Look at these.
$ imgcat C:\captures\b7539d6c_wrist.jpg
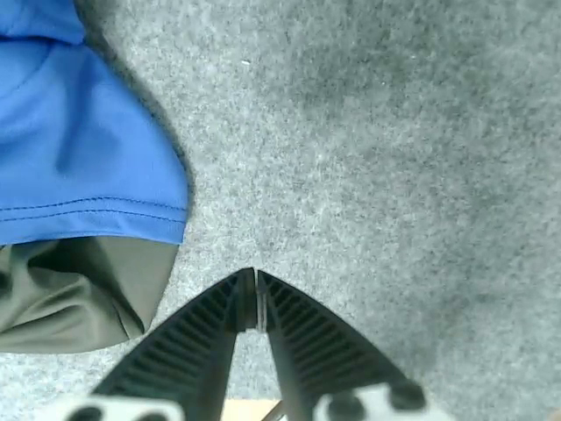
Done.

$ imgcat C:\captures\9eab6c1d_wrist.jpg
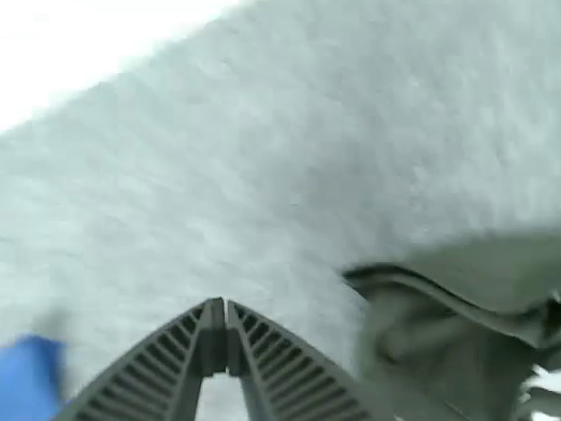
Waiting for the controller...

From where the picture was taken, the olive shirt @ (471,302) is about 21.2 cm away.
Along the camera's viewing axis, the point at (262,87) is 29.1 cm out.
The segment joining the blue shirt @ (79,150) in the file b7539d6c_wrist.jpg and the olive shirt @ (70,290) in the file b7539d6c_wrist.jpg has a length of 6.8 cm.
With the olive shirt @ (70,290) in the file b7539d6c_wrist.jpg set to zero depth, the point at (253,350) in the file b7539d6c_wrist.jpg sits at 4.7 cm.
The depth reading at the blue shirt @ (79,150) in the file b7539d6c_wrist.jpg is 16.0 cm.
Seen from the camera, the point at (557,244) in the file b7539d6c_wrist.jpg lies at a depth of 21.4 cm.
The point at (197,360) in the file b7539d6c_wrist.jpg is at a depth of 8.8 cm.
